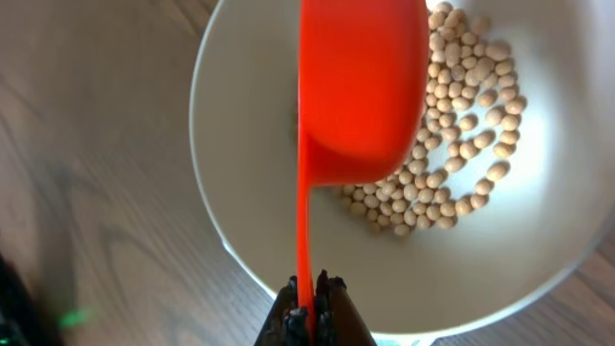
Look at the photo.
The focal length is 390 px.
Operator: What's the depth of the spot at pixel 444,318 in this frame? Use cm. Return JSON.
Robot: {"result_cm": 13.5}
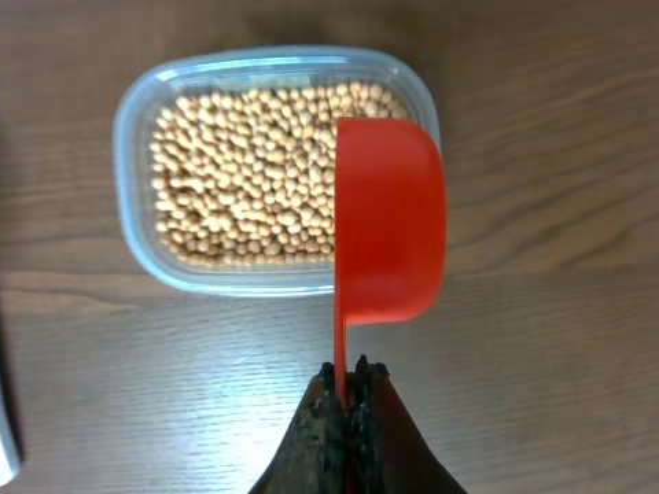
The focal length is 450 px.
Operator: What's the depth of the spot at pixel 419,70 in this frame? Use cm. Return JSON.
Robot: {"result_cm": 28.0}
